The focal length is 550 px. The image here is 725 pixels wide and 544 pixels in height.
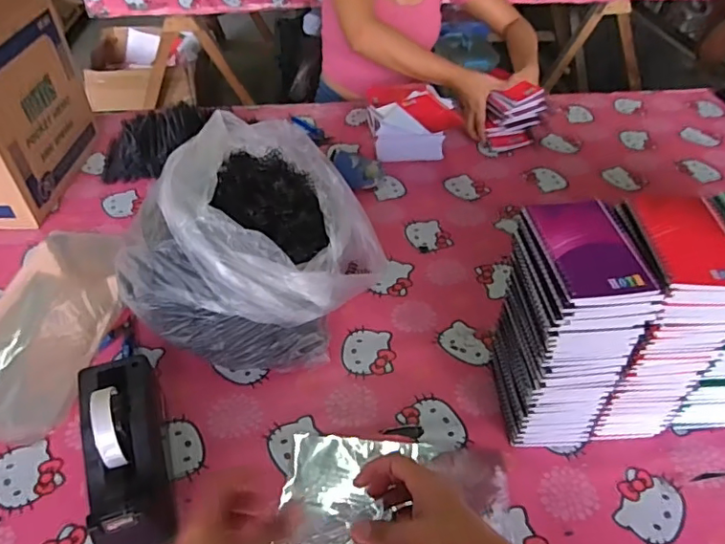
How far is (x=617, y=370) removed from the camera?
1.900 ft

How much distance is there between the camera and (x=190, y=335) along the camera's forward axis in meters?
0.703

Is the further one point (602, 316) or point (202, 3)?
point (202, 3)

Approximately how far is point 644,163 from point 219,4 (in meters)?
1.641

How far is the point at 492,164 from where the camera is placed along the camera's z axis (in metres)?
1.129

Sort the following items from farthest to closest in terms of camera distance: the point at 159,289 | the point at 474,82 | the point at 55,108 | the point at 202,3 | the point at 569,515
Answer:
1. the point at 202,3
2. the point at 474,82
3. the point at 55,108
4. the point at 159,289
5. the point at 569,515

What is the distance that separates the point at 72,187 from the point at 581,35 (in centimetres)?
231.7

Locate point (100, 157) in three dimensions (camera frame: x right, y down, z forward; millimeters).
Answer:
(-545, -239, 1150)

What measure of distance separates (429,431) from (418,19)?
1032mm

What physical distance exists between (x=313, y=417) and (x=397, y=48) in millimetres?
782

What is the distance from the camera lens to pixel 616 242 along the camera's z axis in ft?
1.698

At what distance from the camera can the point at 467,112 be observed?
1.163 m

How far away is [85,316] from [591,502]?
72.3cm

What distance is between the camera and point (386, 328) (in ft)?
2.646

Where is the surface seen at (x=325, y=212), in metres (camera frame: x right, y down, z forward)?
(-0.055, -0.088, 0.815)

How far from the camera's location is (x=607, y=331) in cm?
52.2

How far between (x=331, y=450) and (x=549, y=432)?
0.877 ft

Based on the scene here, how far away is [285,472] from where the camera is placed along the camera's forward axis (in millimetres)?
646

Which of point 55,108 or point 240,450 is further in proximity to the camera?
point 55,108

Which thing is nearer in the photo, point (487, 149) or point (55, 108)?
point (55, 108)

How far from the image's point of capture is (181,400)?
0.724 metres

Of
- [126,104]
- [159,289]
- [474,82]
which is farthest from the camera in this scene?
[126,104]

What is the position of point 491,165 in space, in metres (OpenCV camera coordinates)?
(0.266, -0.219, 1.125)
